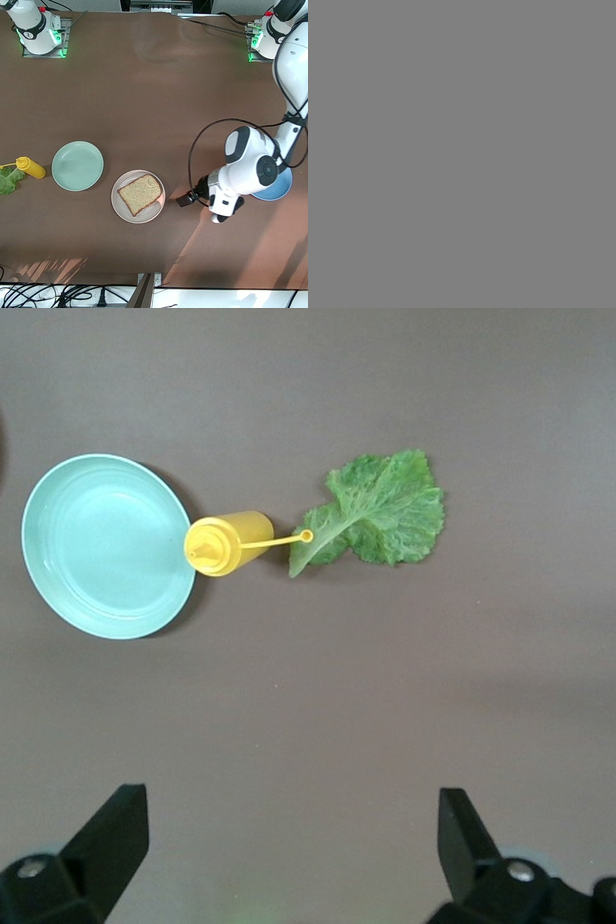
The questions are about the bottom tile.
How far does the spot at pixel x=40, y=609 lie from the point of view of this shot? The depth of the spot at pixel x=40, y=609 is 60.4 cm.
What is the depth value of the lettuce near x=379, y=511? Measured from the camera, the lettuce near x=379, y=511 is 49.0 cm away.
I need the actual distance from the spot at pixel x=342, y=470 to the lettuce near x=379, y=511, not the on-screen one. A string stretched from the spot at pixel x=342, y=470 to the lettuce near x=379, y=511 would measure 5.8 cm.
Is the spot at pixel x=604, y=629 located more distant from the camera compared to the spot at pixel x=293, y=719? No.
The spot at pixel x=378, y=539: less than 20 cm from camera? No.
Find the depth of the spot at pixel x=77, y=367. The spot at pixel x=77, y=367 lies at roughly 52.5 cm from the camera.
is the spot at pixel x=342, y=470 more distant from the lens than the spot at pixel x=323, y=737 No.
